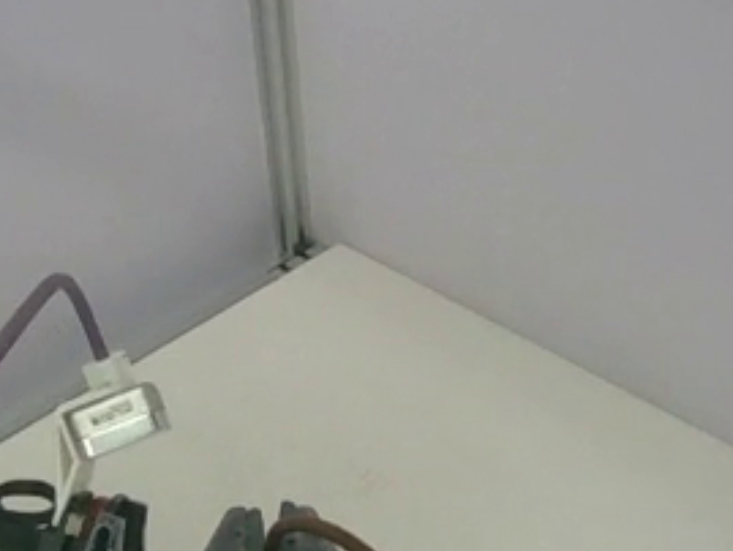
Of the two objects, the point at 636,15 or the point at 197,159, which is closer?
the point at 636,15

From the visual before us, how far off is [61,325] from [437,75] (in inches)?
16.45

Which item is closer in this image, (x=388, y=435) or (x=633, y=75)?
(x=633, y=75)

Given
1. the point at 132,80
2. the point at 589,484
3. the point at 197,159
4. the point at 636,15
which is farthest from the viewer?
the point at 197,159

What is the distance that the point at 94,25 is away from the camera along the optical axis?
0.910 m

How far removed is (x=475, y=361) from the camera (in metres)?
0.973

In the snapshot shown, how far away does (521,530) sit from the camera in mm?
808

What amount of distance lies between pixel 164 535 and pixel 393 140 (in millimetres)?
425

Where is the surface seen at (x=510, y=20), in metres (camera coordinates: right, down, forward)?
(0.109, -0.193, 0.854)

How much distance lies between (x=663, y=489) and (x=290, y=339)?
0.366 m

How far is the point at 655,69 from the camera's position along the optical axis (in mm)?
782

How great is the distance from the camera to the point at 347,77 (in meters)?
1.020

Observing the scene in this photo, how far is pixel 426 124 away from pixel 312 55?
0.492ft

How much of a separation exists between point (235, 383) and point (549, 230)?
306 mm

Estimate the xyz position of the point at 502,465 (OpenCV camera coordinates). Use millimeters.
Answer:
(110, 155, 867)

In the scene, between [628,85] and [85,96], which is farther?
[85,96]

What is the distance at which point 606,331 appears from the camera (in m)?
0.921

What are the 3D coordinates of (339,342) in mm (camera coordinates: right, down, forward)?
(-27, 64, 1004)

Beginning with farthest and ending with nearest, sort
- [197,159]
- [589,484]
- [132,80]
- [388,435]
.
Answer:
[197,159]
[132,80]
[388,435]
[589,484]

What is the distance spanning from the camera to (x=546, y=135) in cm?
87.8

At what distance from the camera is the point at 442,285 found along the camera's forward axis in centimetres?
105.0

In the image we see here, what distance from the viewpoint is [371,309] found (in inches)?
41.18

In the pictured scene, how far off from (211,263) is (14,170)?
26.5cm
